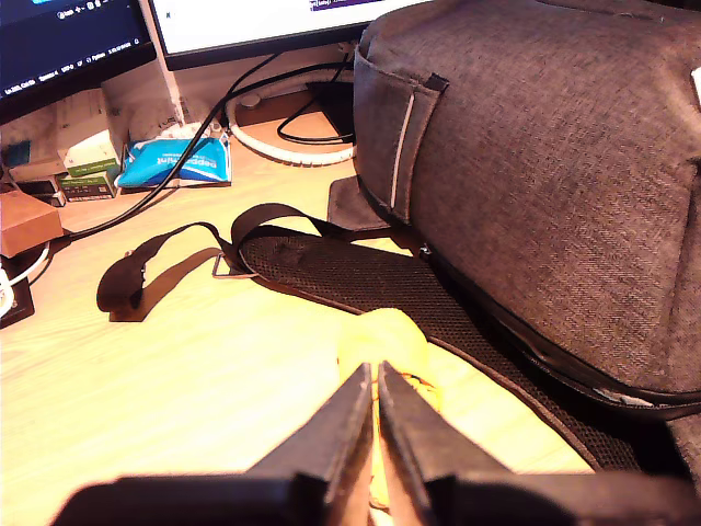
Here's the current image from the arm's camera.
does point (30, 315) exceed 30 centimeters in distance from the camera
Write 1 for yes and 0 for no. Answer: 1
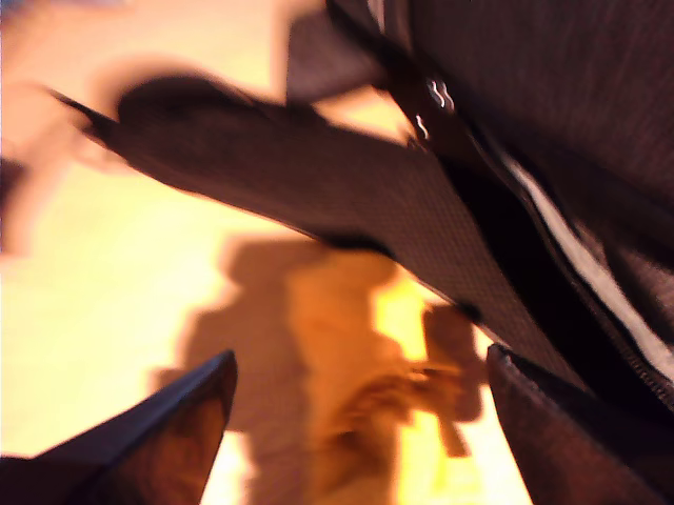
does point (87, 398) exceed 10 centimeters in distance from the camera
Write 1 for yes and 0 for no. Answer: 1
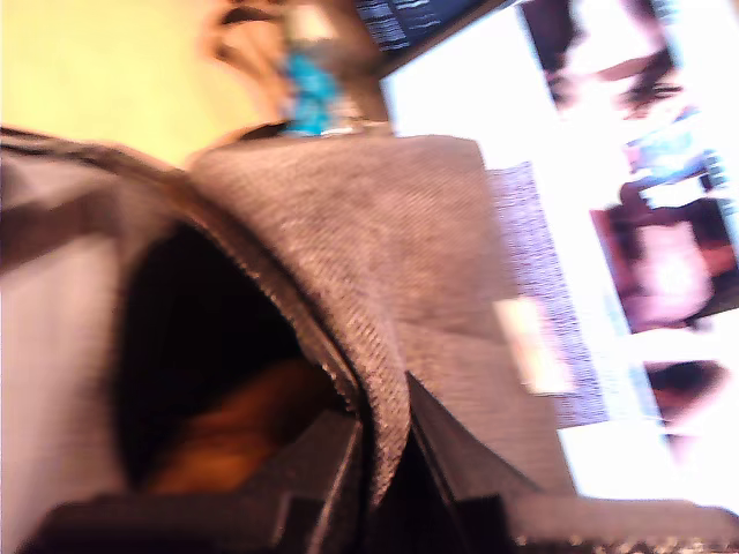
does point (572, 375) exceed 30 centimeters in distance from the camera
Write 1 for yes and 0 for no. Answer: 1
